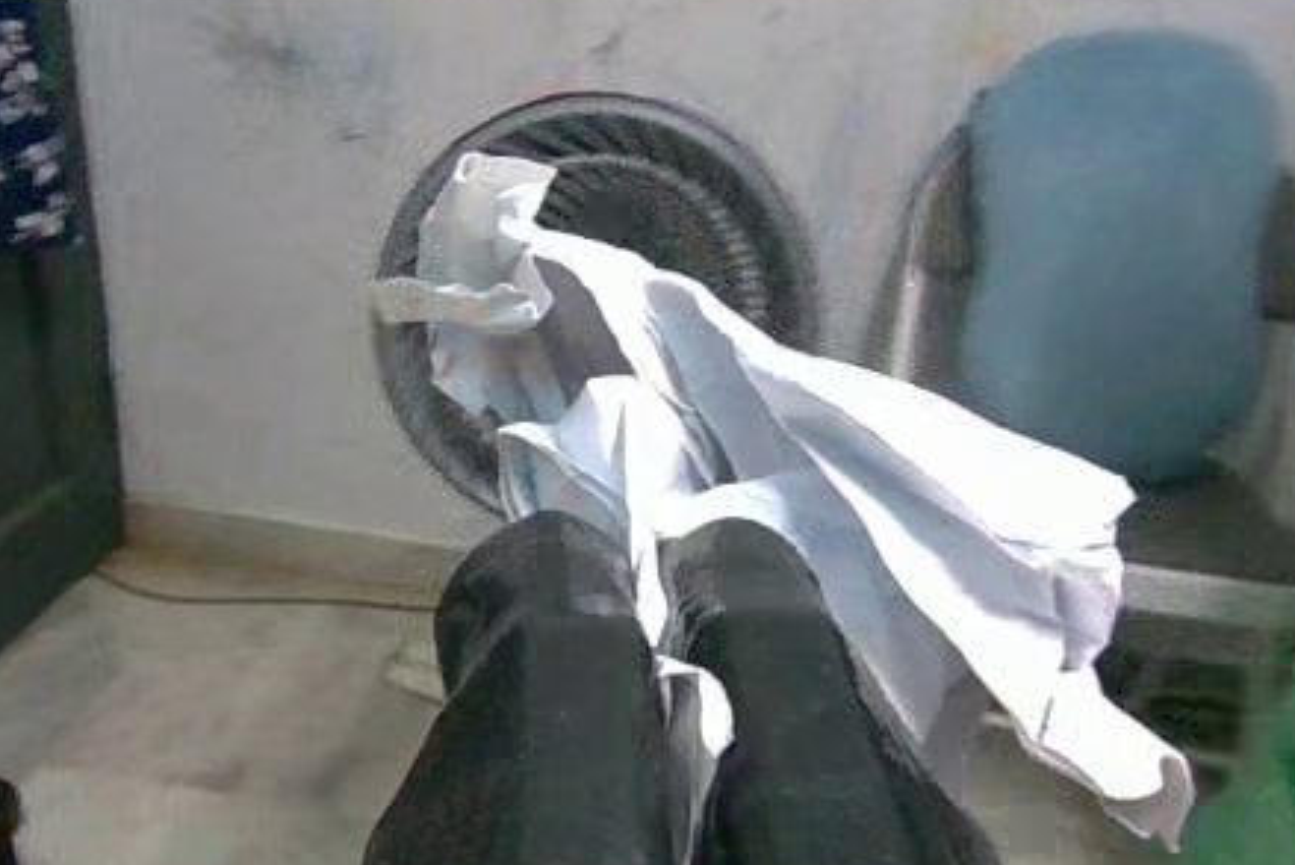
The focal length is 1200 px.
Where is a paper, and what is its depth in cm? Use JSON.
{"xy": [650, 417], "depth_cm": 11.6}
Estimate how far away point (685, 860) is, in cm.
6.5
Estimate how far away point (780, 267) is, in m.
0.694
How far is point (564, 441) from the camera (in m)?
0.114
